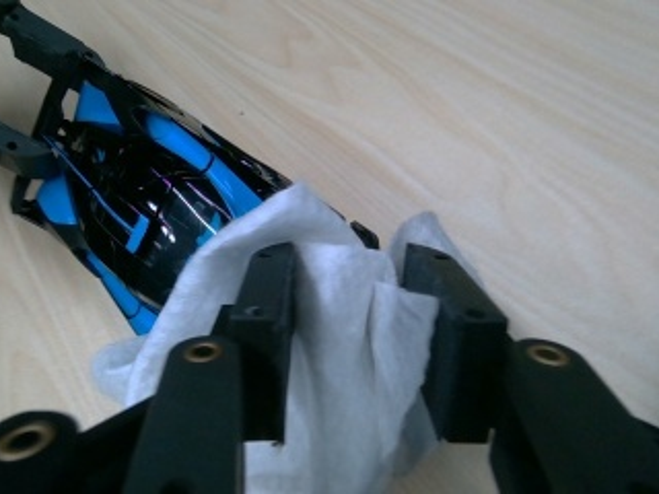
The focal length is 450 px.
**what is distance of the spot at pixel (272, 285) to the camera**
8 centimeters

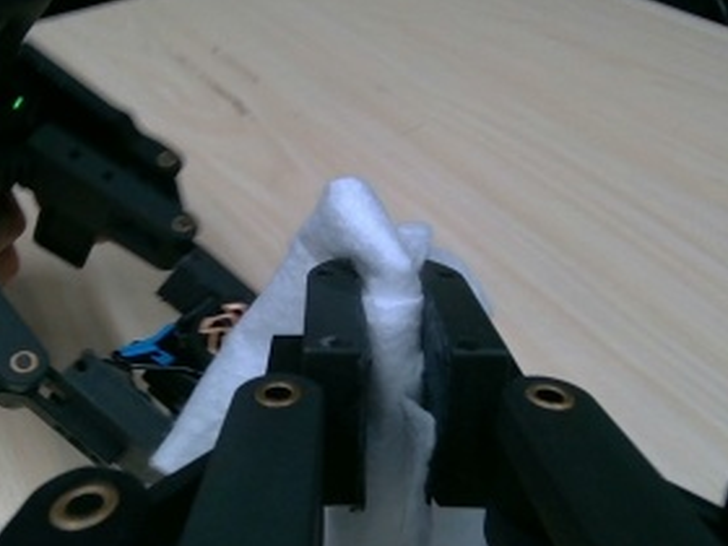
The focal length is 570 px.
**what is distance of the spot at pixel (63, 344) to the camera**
21 centimeters

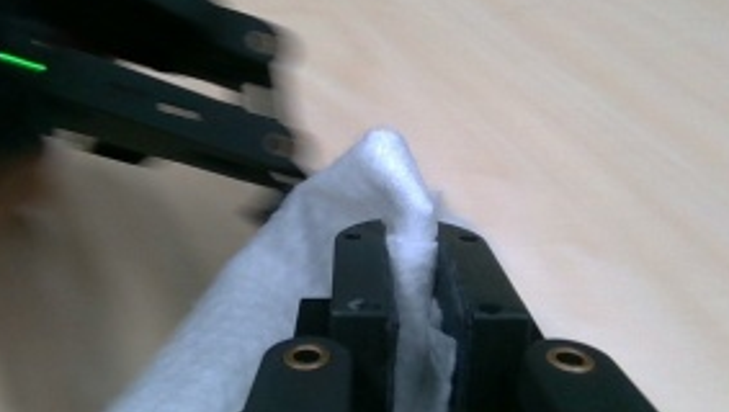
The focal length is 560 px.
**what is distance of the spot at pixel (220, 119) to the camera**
11 centimeters

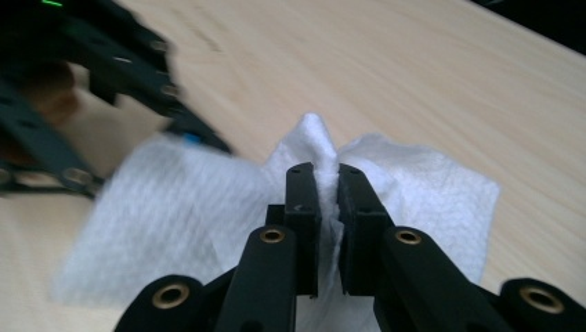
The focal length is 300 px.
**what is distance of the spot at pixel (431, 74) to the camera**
29 centimeters

